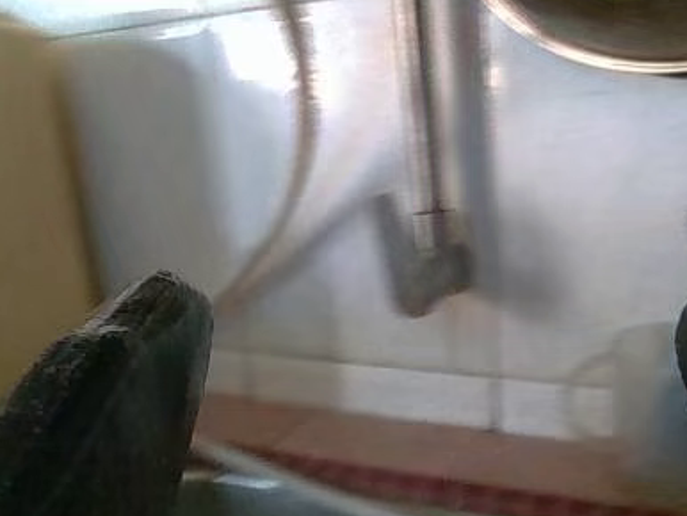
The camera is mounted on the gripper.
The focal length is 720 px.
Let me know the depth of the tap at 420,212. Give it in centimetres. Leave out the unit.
39.9
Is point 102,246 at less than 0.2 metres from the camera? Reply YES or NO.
NO.
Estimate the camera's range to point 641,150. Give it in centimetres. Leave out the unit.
37.4
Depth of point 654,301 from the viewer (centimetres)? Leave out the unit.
38.9
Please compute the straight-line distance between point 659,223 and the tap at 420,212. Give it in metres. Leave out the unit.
0.129
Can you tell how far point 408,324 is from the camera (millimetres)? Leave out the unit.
461
